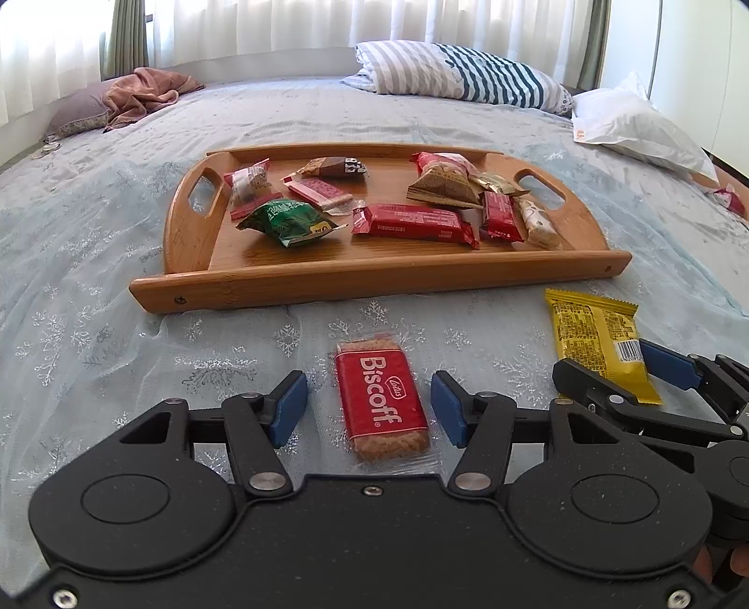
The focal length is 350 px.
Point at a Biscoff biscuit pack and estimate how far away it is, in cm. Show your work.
Position in the image: (382, 402)
Endpoints: (342, 404), (417, 391)
Span in the image = √((417 − 342)² + (404 − 391)²) = 76 px
Physical span ≈ 3.4 cm
Depth = focal length × physical span / span in the image = 350 × 3.4 / 76 = 15.7 cm
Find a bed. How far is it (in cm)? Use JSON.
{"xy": [117, 263], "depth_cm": 21.5}
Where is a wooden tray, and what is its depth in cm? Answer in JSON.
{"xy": [375, 281], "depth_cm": 20.4}
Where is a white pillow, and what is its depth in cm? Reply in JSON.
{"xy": [637, 127], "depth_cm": 70.6}
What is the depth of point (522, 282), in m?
0.232
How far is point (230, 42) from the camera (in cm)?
117.5
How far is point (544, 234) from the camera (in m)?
0.265
